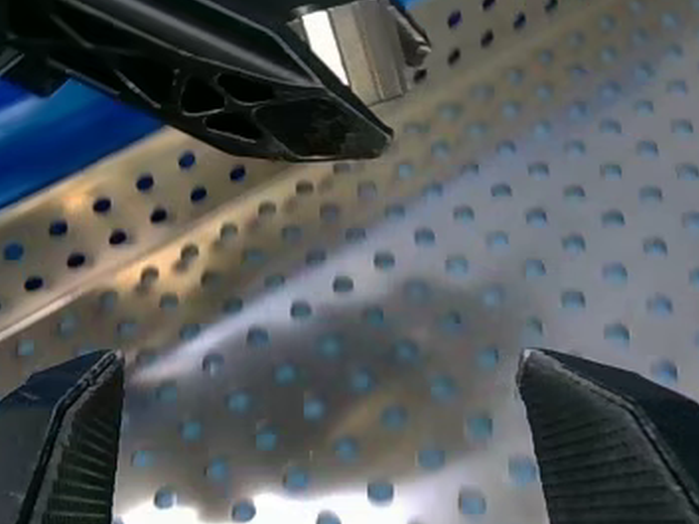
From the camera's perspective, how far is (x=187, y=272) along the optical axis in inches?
9.69

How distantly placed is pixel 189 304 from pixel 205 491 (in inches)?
2.50

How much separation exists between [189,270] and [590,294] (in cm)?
11.8

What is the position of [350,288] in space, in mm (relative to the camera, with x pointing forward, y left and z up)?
(236, 0, -8)

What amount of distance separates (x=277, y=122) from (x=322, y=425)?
9.2 cm

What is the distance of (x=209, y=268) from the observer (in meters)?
0.246

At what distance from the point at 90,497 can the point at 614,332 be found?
0.168 metres

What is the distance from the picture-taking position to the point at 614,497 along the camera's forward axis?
84 millimetres

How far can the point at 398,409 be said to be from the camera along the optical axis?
0.206 meters

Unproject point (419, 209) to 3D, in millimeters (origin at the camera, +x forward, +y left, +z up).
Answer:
(254, -21, 17)

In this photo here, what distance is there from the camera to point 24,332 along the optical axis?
23.5 cm

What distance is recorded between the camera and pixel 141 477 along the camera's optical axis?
19.9 centimetres

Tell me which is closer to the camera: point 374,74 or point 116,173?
point 374,74

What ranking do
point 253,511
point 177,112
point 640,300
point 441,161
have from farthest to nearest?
point 441,161 > point 640,300 > point 253,511 > point 177,112

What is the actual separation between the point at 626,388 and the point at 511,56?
233mm

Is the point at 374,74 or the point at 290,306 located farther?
the point at 290,306

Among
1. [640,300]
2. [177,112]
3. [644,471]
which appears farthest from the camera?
[640,300]

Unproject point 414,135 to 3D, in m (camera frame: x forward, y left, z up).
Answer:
(0.278, -0.021, 0.043)

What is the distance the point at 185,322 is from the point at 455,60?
13.7 centimetres

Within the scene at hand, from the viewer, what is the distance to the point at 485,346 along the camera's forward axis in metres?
0.217

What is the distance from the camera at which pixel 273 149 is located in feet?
0.493

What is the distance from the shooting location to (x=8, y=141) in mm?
216

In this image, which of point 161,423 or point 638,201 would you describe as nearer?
point 161,423
